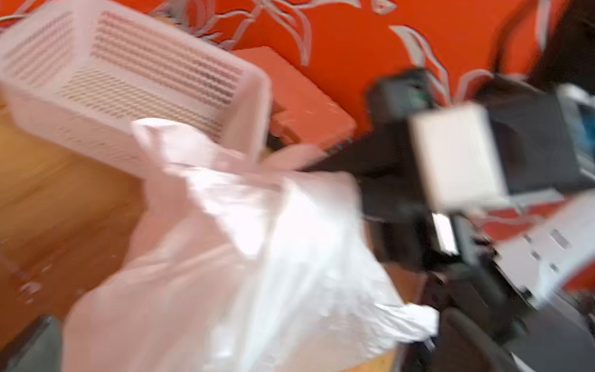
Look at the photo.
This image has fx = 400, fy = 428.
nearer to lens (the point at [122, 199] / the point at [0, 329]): the point at [0, 329]
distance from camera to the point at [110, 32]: 602 mm
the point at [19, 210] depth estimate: 422 mm
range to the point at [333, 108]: 785 mm
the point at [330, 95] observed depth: 859 mm
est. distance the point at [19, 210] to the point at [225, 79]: 364 mm
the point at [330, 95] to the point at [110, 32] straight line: 463 mm
